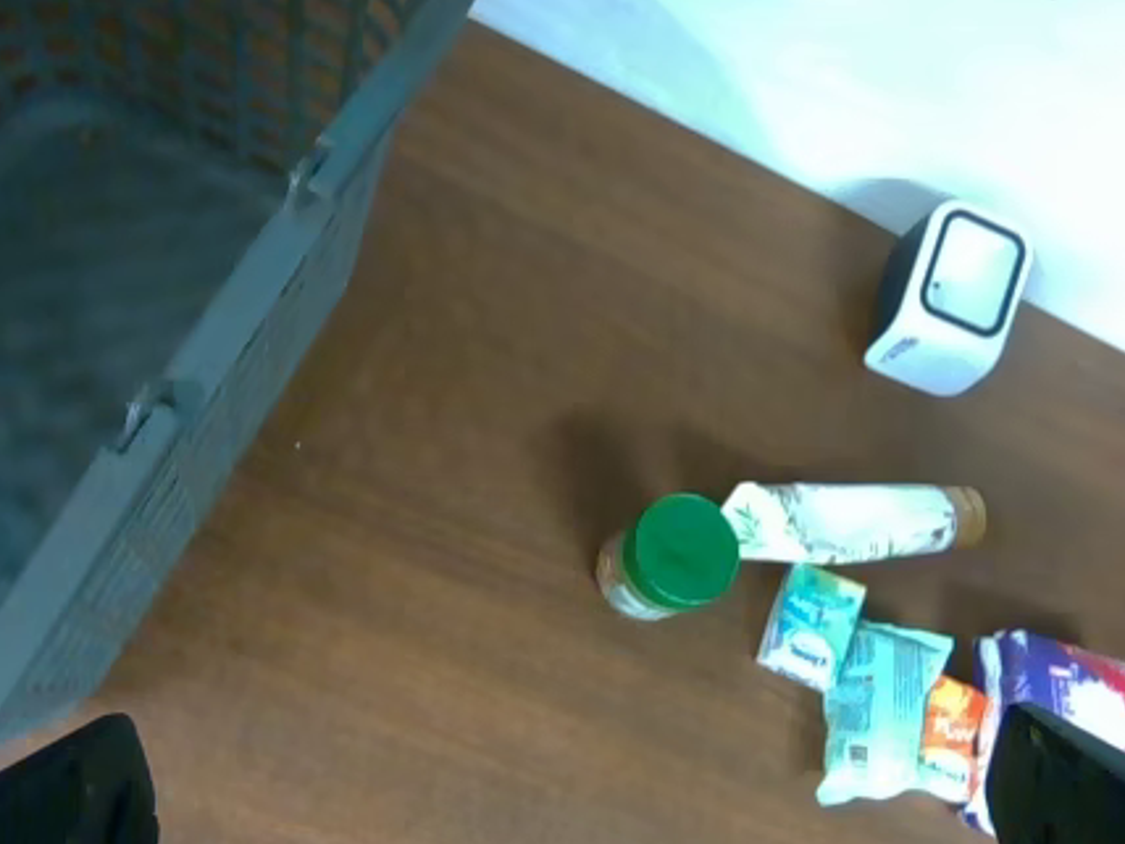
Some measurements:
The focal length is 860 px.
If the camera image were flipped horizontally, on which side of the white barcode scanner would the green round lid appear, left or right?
Right
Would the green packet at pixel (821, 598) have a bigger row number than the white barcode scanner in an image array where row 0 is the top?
Yes
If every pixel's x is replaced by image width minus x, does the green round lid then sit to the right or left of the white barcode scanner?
Right
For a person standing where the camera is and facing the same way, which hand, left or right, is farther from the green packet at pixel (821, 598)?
Left
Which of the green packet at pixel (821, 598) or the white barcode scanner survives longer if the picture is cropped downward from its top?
The green packet
